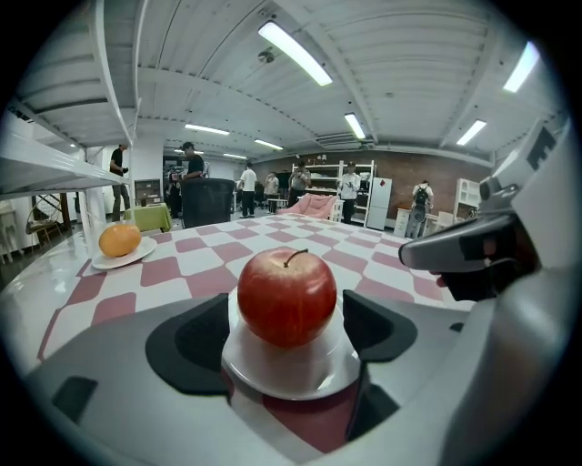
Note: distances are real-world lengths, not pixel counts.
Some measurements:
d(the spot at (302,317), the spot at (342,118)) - 4.21 m.
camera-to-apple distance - 0.07 m.
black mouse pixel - No black mouse in this image.
